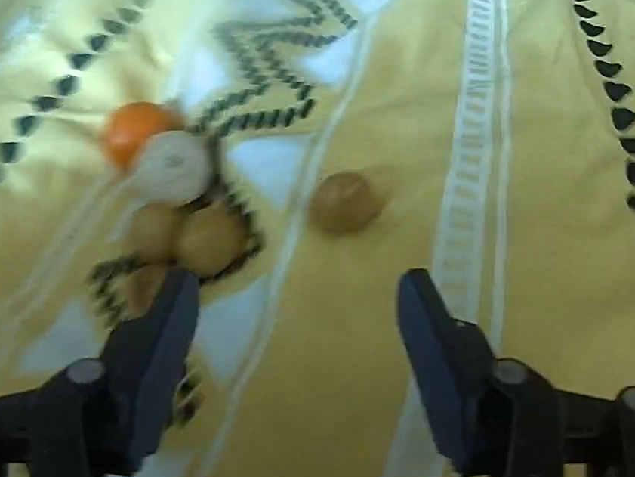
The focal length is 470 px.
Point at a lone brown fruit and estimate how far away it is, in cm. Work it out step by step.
Position in the image: (347, 202)
Edges: (318, 230), (369, 179)
Size in the image = √((369 - 318)² + (230 - 179)²) = 72 px
Physical size ≈ 2.7 cm
Depth = focal length · physical size / size in the image = 470 · 2.7 / 72 = 17.6 cm
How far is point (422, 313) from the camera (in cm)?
9.5
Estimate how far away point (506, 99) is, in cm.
20.4
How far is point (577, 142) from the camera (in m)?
0.186
